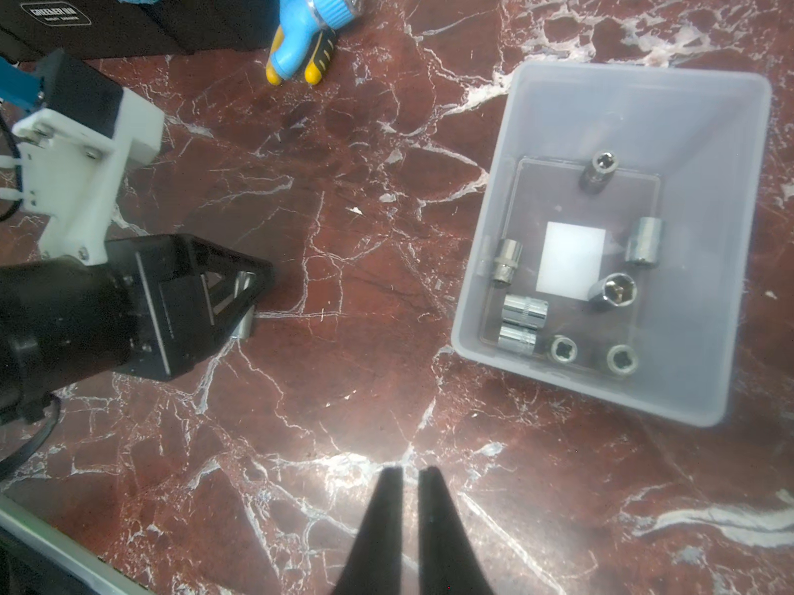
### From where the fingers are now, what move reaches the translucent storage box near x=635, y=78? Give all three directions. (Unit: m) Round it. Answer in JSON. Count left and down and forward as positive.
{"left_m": -0.11, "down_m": -0.10, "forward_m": 0.13}

